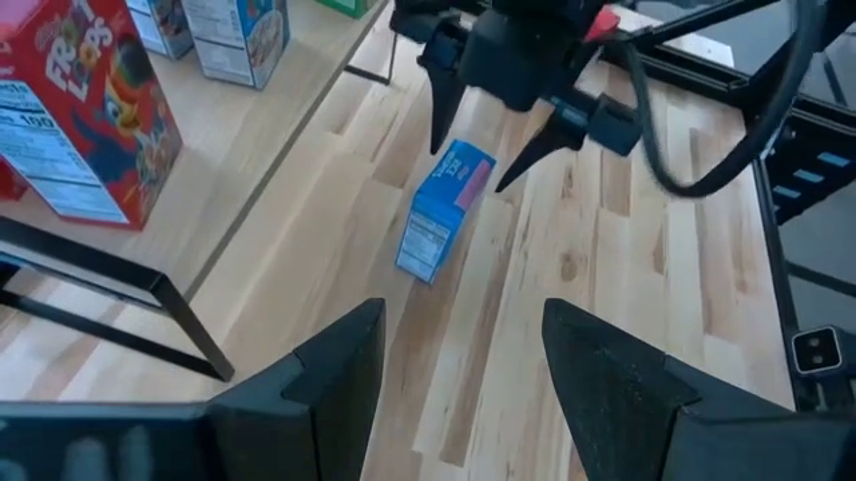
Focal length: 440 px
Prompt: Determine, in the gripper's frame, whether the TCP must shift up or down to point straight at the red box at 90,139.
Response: Up

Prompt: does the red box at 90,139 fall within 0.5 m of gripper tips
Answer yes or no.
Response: Yes

